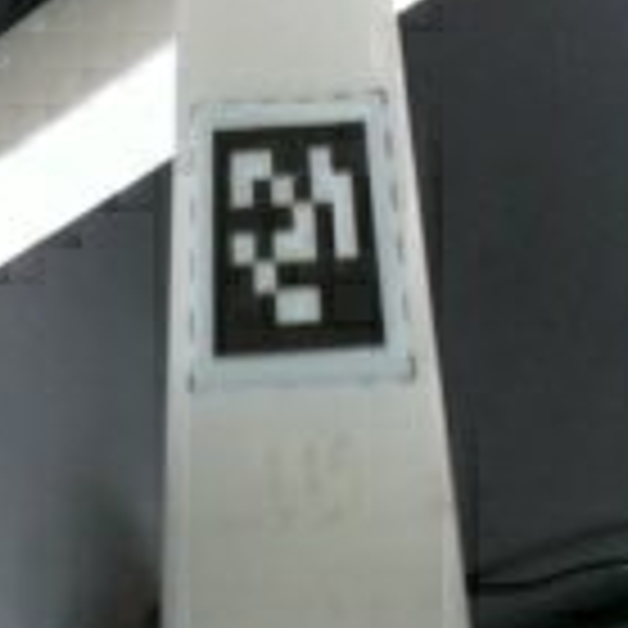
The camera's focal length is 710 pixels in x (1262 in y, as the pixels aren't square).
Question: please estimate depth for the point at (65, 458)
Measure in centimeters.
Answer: It's roughly 31.6 cm from the lens.

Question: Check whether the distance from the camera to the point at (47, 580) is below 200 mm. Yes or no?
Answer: No

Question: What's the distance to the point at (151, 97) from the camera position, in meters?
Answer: The depth is 0.180 m.

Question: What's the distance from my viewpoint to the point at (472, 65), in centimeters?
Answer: 22.8 cm or so.

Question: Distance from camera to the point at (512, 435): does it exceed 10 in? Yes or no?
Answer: Yes

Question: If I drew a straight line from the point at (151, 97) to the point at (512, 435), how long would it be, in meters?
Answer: I'd say 0.216 m.

